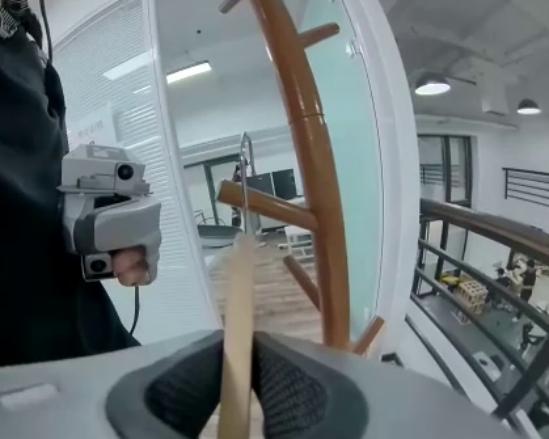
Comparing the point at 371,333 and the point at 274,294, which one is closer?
the point at 371,333

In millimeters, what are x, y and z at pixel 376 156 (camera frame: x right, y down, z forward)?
(480, -293, 881)

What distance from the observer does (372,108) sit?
2.665 feet

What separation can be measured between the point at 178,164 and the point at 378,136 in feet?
2.98

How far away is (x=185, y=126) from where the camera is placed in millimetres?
3513

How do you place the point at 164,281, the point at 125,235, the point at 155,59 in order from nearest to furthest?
the point at 125,235, the point at 155,59, the point at 164,281

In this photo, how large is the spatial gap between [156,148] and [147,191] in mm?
792

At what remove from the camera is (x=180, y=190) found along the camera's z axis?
0.84 metres

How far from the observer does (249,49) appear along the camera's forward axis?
109.23 inches

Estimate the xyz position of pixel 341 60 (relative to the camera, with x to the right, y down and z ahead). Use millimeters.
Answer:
(403, -891, 959)

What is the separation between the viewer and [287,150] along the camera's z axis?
379.3cm

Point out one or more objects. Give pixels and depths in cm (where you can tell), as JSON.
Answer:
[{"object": "brown coat rack", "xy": [315, 121], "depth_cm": 15.3}, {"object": "glass partition", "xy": [214, 81]}, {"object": "pale wooden hanger", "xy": [239, 330]}]

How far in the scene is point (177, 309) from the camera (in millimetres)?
998

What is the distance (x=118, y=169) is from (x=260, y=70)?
423.0 centimetres

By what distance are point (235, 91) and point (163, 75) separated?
324.0 centimetres

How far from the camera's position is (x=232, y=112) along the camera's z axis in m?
3.52

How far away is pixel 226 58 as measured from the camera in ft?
9.53
